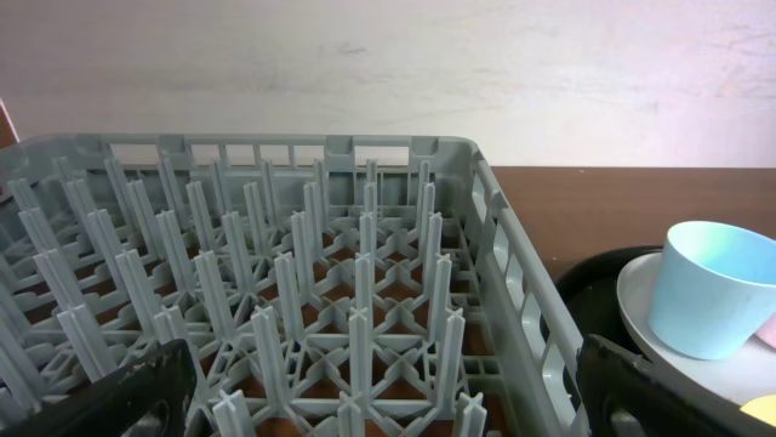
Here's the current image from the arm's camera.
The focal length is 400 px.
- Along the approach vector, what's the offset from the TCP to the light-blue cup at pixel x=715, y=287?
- 150 millimeters.
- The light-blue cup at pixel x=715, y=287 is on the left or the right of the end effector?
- Right.
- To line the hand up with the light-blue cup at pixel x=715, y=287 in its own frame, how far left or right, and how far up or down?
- Right 225 millimeters, down 87 millimeters.
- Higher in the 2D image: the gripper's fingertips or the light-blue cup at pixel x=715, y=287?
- The light-blue cup at pixel x=715, y=287.
